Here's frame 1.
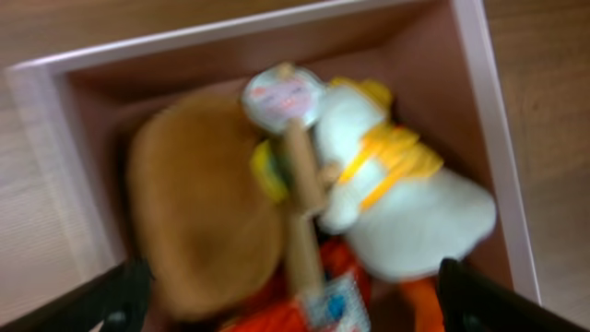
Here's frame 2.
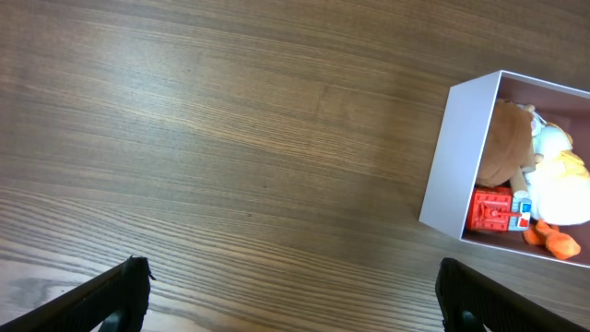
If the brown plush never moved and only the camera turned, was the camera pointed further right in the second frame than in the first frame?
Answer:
no
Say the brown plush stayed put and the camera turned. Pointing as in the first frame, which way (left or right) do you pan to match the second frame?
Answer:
left
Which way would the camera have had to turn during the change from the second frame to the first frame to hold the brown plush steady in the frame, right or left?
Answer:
left
